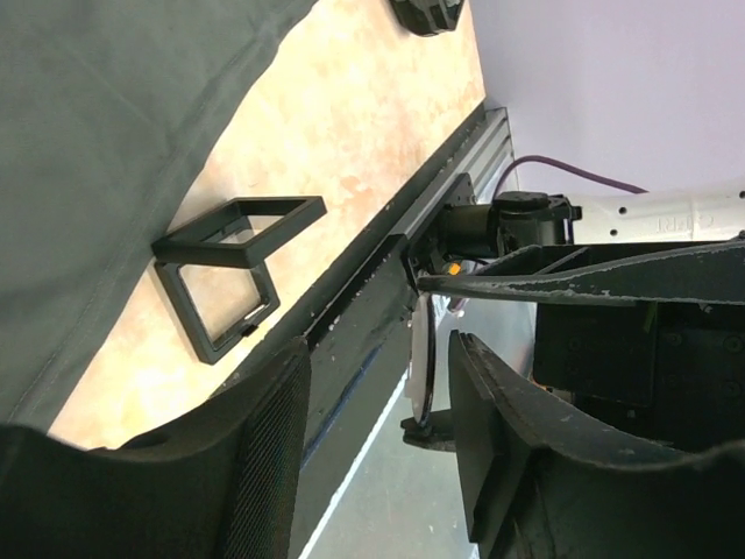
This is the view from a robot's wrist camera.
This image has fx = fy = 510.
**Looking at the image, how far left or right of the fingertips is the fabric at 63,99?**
Left: 15.0cm

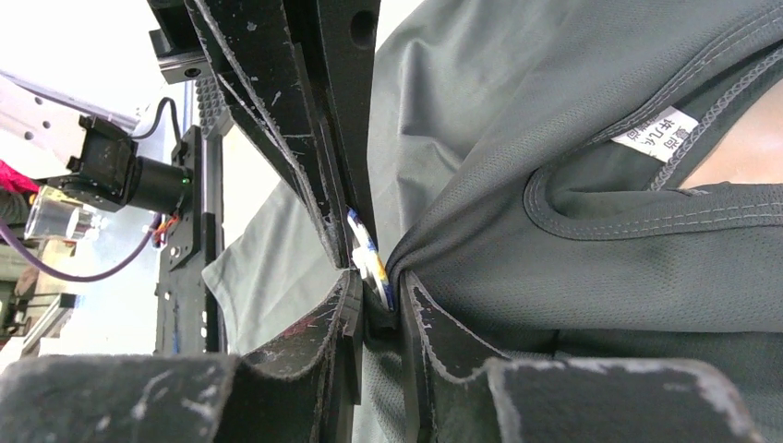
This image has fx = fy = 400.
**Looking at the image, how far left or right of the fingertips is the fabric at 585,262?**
Right: 7.3cm

